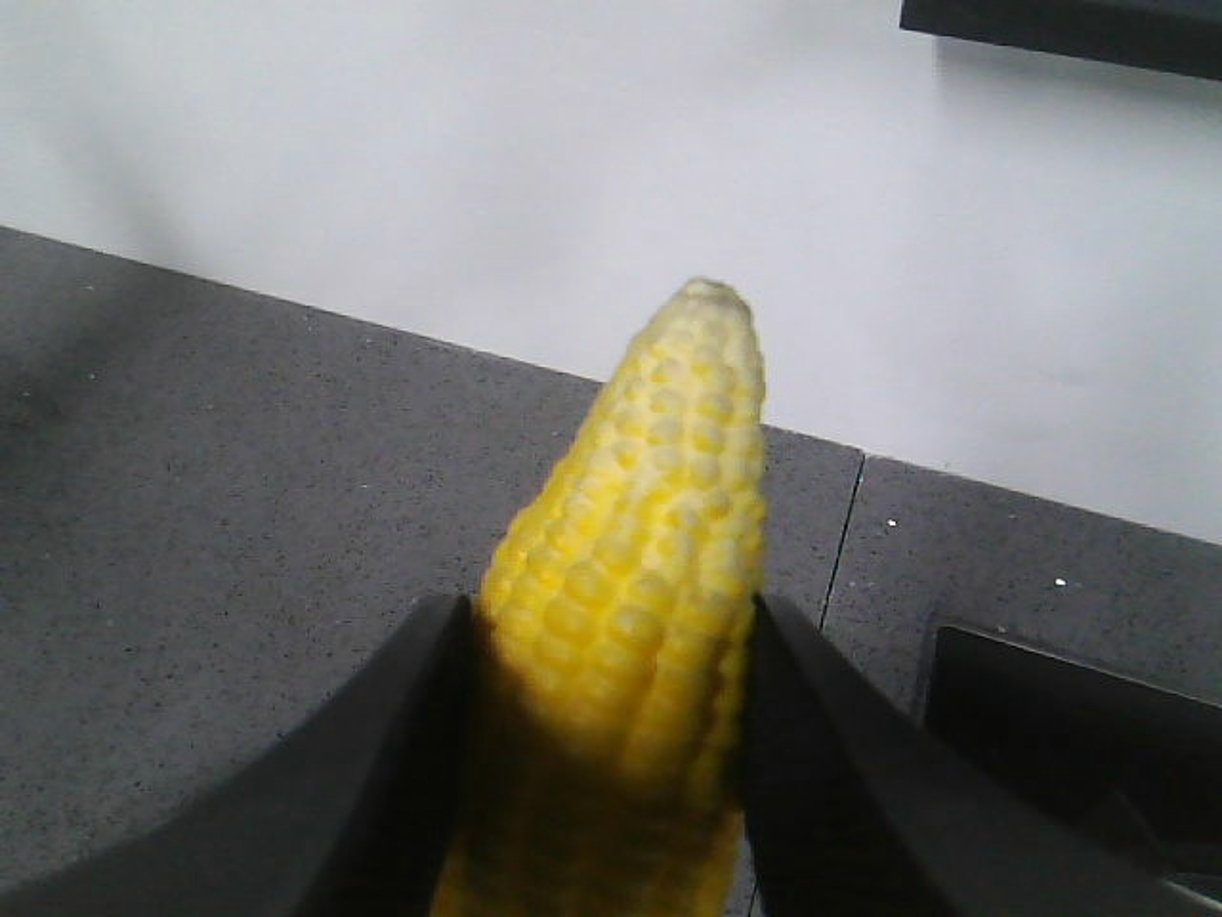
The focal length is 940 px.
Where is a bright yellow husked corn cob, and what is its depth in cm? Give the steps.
Position in the image: (613, 610)
Opposite edges: (484, 586), (751, 624)
Span in the image = √((751 − 484)² + (624 − 586)²) = 270 px
True span ≈ 3.3 cm
Depth = focal length × true span / span in the image = 940 × 3.3 / 270 = 11.5 cm
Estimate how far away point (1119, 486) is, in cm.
54.7
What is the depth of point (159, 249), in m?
0.71
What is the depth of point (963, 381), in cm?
52.7
